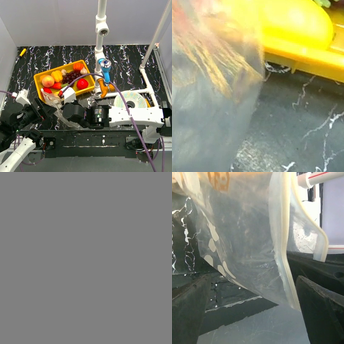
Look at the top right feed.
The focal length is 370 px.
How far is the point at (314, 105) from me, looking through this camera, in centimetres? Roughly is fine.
39 cm

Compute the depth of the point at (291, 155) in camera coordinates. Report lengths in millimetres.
372 mm

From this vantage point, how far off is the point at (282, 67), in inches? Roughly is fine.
16 in

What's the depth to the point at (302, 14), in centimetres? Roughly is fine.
36 cm

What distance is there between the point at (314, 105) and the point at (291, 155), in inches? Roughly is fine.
2 in

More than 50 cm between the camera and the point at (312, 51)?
No

